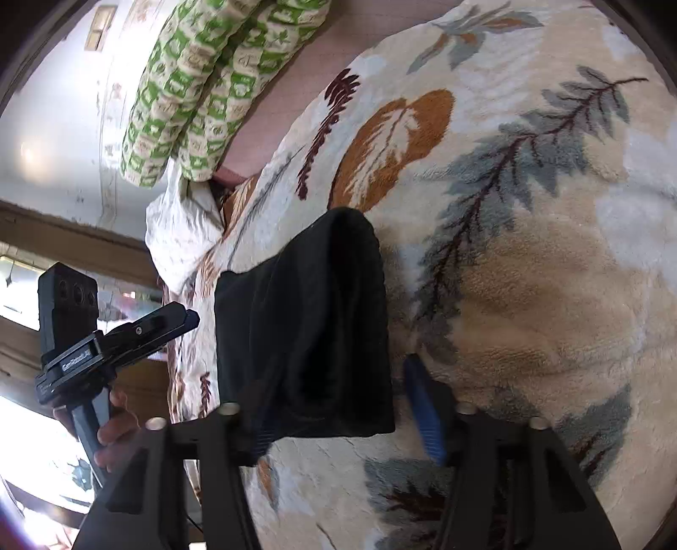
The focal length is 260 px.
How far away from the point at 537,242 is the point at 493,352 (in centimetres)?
5.7

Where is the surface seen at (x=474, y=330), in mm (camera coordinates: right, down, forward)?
(63, 19, 117)

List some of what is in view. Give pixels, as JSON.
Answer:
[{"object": "pants", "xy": [304, 329]}]

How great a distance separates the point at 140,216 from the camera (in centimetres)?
98.9

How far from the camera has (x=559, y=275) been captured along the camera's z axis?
0.087 m

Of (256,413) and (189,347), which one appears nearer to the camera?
(256,413)

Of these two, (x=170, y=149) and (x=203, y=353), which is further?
(x=203, y=353)

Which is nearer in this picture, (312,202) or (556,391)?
(556,391)

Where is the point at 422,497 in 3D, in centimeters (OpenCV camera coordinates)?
(4.3, 11.6, 10.7)

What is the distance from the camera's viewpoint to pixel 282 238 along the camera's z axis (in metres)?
0.293

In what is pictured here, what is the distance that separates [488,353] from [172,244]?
679 mm

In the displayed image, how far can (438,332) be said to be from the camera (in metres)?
0.132

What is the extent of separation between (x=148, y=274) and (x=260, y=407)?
1.405 meters

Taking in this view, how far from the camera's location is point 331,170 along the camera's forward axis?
24.9 centimetres

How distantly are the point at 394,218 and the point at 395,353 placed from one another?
9.1cm

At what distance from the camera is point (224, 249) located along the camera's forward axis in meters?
0.498

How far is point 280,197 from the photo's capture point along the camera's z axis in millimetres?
333

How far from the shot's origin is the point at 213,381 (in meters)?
0.383
